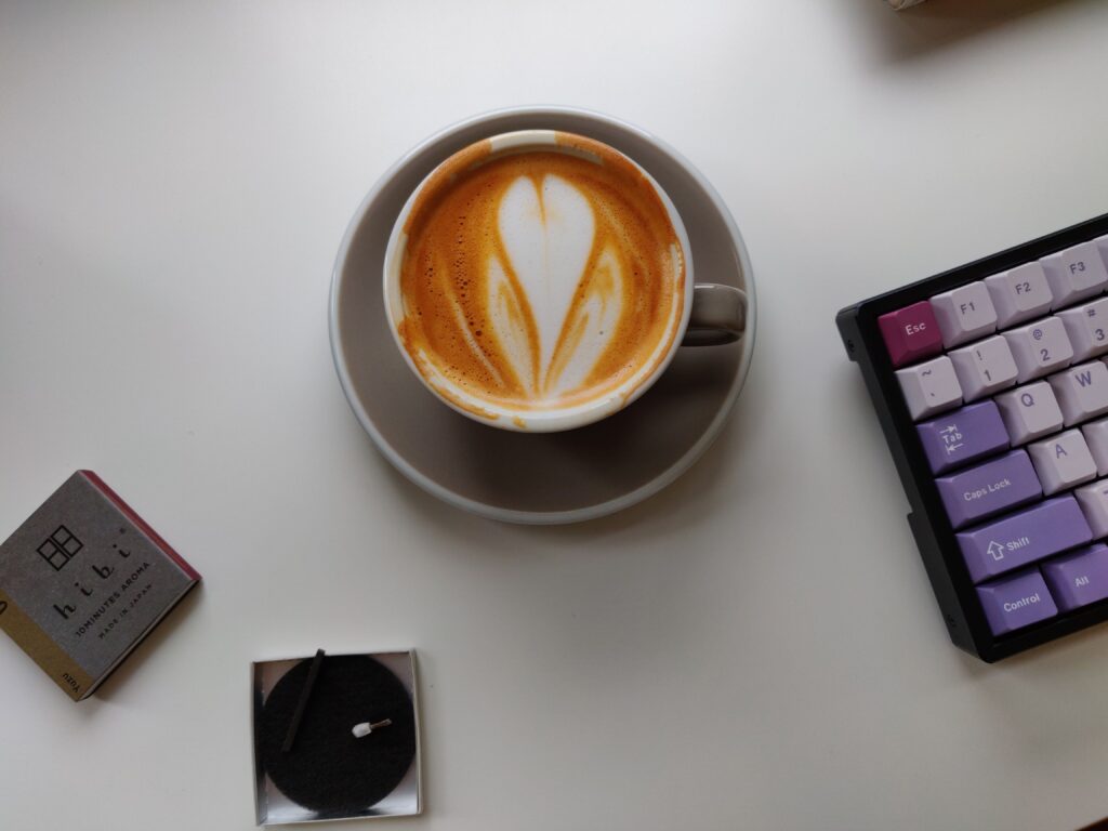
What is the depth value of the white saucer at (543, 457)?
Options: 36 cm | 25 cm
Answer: 36 cm
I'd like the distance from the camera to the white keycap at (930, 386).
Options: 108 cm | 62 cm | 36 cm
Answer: 36 cm
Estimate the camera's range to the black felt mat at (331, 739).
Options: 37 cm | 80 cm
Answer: 37 cm
